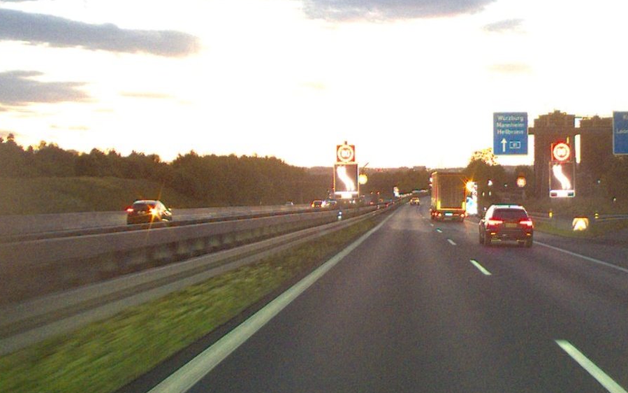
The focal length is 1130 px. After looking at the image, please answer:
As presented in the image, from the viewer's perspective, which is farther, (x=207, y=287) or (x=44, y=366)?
(x=207, y=287)

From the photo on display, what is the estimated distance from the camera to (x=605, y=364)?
1057 centimetres

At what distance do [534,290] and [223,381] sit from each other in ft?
34.8

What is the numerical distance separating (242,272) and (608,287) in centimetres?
665

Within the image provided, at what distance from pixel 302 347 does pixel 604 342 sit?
3342 mm

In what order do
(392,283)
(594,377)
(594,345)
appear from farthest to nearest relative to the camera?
(392,283)
(594,345)
(594,377)

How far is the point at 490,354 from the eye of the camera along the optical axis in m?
11.3

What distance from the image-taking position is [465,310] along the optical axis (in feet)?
51.4

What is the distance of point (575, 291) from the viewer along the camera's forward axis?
19.4 meters

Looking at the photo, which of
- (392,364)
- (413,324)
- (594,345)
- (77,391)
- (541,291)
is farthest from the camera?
(541,291)

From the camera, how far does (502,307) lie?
53.6 feet

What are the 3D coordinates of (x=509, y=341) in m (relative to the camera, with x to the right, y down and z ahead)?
(2.17, 1.53, 12.36)

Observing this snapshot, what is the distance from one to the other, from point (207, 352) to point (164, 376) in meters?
1.52

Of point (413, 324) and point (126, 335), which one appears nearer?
point (126, 335)

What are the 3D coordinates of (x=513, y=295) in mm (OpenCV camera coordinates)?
(3296, 1565, 18454)

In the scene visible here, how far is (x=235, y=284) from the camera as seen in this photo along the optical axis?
18.5 meters

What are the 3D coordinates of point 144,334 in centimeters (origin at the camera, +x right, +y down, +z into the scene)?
(-180, 141, 1242)

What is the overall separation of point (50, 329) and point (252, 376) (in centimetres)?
183

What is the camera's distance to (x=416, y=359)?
11.0m

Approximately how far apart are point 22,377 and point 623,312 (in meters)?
9.28

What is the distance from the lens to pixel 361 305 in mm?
16787

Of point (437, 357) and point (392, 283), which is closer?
point (437, 357)

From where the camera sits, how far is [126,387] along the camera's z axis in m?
9.56
